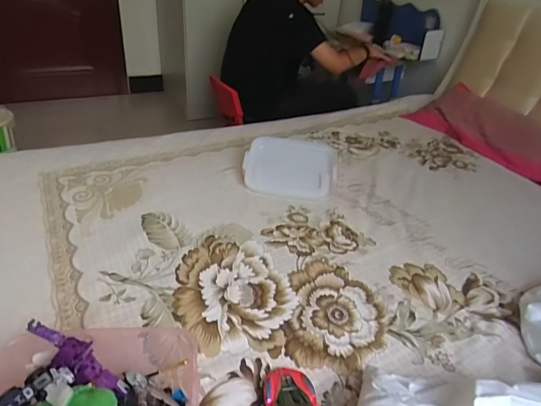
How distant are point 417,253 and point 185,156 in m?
0.72

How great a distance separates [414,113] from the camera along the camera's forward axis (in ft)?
5.28

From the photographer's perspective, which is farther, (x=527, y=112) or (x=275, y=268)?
(x=527, y=112)

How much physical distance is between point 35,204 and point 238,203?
1.613 ft

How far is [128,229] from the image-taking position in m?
0.96

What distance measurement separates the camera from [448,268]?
94.6cm

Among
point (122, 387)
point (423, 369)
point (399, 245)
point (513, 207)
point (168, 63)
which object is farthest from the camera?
point (168, 63)

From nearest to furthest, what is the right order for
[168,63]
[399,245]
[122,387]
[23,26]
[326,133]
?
[122,387], [399,245], [326,133], [23,26], [168,63]

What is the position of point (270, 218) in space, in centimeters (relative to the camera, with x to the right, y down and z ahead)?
(0.1, 3.9, 104.5)

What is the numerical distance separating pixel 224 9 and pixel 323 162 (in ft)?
4.39

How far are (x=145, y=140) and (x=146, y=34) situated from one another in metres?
1.45

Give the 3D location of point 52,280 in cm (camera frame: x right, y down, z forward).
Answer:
(-43.2, 15.4, 80.7)

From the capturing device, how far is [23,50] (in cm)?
226.6

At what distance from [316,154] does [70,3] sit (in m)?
1.87

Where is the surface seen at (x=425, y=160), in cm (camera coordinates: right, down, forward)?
(51.1, -14.2, 134.6)

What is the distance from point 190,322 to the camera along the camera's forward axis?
75.8 centimetres

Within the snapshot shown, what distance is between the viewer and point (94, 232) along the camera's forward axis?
36.90 inches

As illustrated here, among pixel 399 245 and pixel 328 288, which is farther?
pixel 399 245

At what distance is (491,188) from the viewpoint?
1.28 m

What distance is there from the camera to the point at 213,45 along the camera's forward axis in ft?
7.34

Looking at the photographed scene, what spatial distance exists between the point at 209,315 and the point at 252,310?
0.279ft

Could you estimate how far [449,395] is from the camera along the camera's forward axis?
0.63 meters

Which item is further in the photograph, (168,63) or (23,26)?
(168,63)
